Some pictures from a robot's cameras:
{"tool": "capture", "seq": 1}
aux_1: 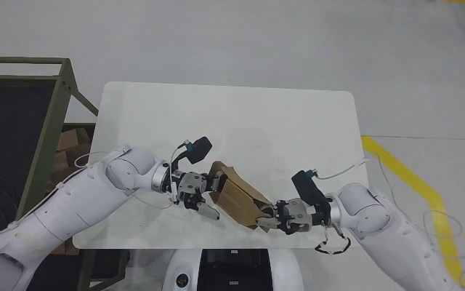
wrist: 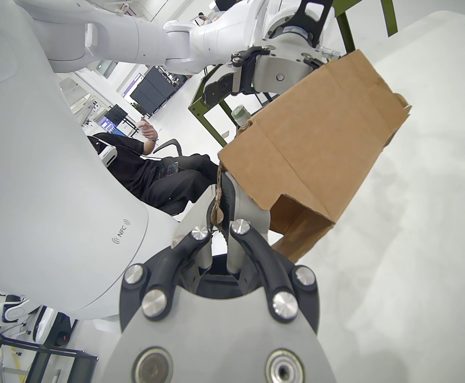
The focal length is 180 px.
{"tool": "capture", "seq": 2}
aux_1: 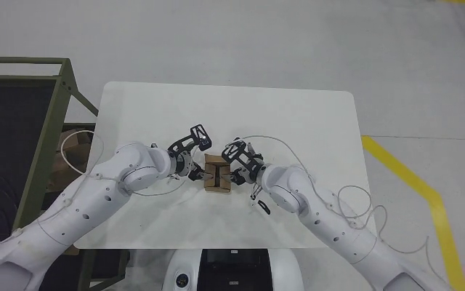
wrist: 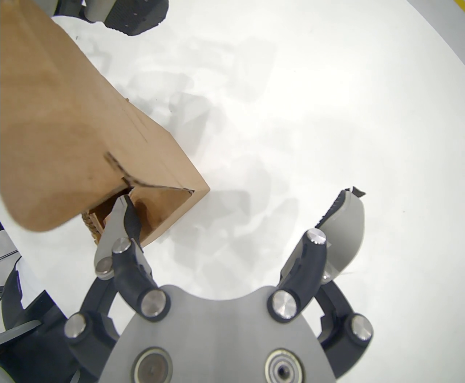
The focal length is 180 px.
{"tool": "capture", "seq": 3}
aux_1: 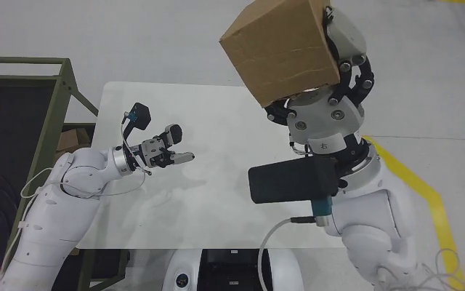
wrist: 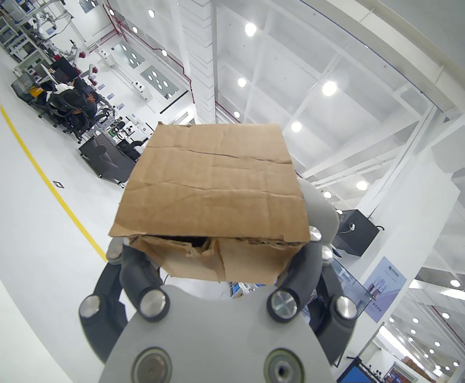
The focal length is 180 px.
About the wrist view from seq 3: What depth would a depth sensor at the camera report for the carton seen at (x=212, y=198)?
7.8 cm
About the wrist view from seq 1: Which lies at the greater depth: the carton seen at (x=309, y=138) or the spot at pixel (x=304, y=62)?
the spot at pixel (x=304, y=62)
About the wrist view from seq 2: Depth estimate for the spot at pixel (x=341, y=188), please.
18.8 cm
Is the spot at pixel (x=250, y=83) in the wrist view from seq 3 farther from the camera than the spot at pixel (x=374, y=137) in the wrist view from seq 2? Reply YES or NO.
YES
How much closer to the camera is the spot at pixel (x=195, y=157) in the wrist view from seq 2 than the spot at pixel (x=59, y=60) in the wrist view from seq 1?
9.0 cm
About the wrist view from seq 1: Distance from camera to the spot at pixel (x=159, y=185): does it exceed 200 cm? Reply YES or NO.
NO
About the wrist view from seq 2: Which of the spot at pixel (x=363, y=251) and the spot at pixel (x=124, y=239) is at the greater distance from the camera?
the spot at pixel (x=363, y=251)
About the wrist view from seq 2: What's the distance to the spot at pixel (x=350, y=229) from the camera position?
7.9 cm
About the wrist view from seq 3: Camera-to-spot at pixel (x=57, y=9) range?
364.8 cm
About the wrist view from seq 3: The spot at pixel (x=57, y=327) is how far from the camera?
102.5 cm
